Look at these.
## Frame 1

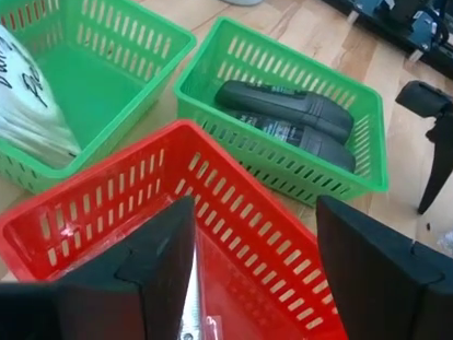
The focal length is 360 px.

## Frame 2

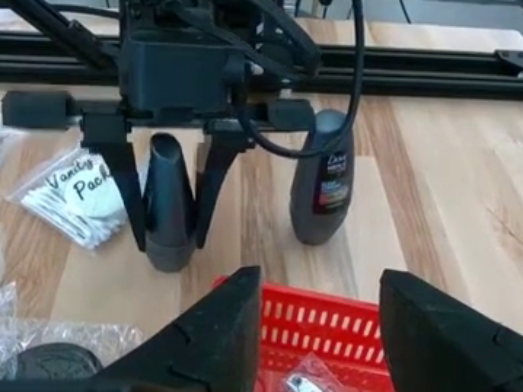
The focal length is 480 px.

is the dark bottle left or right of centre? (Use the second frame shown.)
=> Left
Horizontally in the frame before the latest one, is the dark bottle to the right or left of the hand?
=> Right
